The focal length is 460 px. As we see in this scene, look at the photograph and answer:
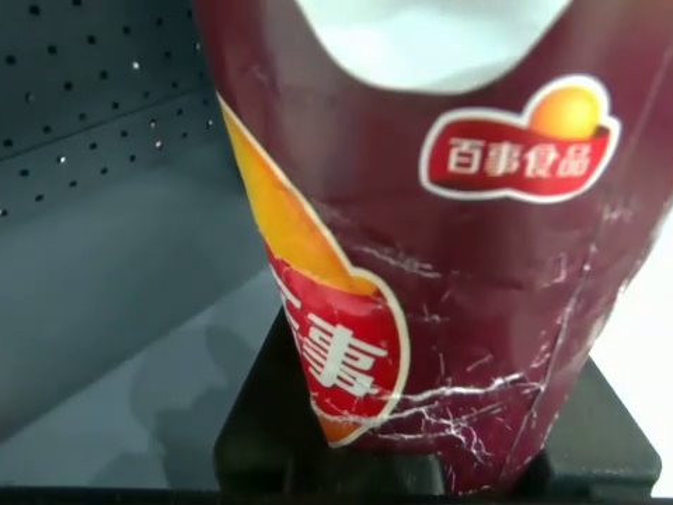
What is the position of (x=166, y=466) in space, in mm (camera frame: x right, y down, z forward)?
(-90, 113, 247)

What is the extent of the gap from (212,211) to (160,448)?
0.619ft

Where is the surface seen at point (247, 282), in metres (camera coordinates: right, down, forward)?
(-0.063, 0.022, 0.337)

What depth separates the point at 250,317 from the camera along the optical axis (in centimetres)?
31.6

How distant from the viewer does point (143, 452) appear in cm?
25.0

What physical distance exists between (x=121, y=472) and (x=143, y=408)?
0.035 m

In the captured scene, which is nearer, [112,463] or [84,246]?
[112,463]

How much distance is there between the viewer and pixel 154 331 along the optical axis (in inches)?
11.85

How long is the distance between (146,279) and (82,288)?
0.129 feet

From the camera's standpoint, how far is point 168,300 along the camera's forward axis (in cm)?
31.9

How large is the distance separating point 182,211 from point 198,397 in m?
0.161

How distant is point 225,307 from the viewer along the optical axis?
320 mm

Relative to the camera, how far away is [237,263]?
348 millimetres

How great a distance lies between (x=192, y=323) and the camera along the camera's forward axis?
0.309m

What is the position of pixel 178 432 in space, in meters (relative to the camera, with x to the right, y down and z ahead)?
(-0.087, 0.100, 0.260)

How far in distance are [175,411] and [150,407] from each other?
0.014 m

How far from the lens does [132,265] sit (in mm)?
334

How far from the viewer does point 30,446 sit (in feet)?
0.812

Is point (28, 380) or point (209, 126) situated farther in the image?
point (209, 126)

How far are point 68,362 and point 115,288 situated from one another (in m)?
0.058
